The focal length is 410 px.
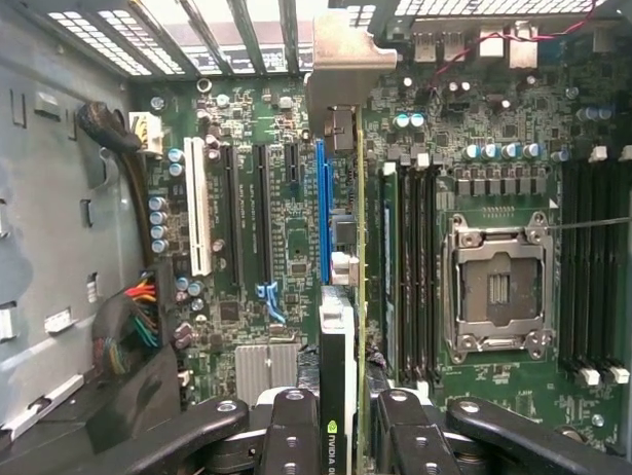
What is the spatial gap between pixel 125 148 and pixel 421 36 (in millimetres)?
182

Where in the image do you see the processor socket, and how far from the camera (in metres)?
(500, 287), 0.272 metres

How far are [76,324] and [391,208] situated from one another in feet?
0.59

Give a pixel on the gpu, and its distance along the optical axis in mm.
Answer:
[338,337], 125 mm

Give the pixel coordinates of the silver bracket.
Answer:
(346, 51)

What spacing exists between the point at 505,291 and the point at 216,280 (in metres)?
0.20

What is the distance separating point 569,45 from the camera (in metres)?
0.26

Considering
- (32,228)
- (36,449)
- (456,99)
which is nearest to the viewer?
(36,449)

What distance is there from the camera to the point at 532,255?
26.7cm

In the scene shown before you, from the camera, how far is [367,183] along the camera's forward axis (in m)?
0.27

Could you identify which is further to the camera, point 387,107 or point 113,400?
point 387,107

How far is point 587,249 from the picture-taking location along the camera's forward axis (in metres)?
0.27

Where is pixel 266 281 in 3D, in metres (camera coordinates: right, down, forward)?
(-0.032, 0.028, 0.265)

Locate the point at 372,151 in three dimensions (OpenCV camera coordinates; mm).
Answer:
(37, -56, 263)

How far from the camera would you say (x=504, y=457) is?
0.09 m

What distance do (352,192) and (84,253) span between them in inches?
6.17

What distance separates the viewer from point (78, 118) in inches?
7.80

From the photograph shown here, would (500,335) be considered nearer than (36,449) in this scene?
No

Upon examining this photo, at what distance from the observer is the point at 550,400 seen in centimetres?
28.2

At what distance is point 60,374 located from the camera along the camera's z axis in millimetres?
177

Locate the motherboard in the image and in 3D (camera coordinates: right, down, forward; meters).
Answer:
(269, 256), at (-0.030, 0.012, 0.266)
